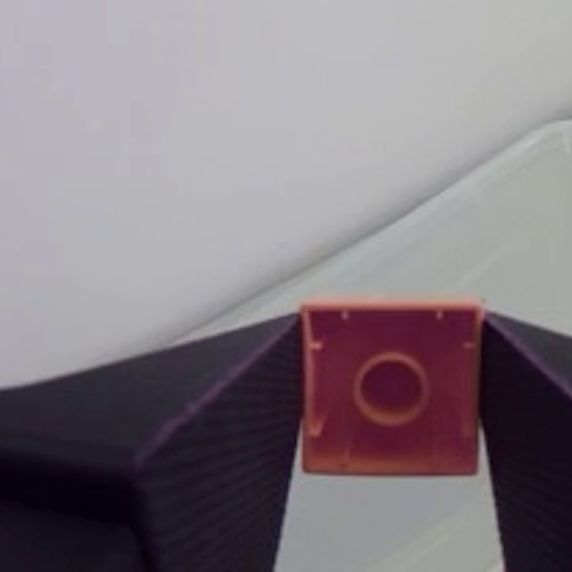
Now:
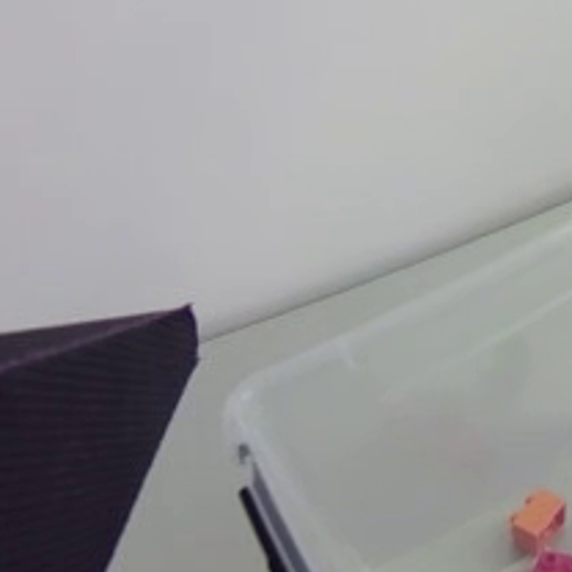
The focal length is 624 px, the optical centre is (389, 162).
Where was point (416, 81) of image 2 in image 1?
[322, 41]
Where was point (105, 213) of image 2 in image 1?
[14, 234]
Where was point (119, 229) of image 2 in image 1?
[32, 249]
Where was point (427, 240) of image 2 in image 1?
[367, 213]
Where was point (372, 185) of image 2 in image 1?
[293, 162]
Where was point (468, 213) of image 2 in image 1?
[408, 177]
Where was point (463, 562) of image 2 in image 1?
out of view
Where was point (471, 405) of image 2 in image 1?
hidden
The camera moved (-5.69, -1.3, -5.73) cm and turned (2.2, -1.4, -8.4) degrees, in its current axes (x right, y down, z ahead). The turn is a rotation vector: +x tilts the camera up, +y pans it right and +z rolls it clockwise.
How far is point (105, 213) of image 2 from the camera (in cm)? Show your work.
In image 1: (14, 234)
Lens distortion: too large to triangulate
Depth by eye: about 52.1 cm
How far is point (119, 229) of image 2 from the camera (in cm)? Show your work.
In image 1: (32, 249)
Lens distortion: too large to triangulate
Depth by eye: about 53.1 cm
